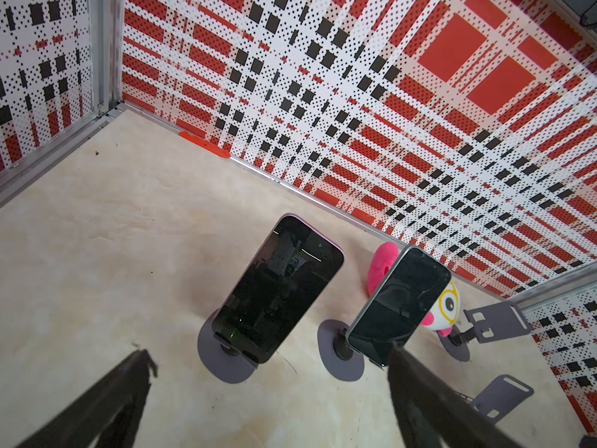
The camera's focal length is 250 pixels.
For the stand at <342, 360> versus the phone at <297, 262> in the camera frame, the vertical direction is down.
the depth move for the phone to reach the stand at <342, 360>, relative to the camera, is farther
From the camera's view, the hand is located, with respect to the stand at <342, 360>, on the left.
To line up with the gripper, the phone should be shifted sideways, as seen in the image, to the left.
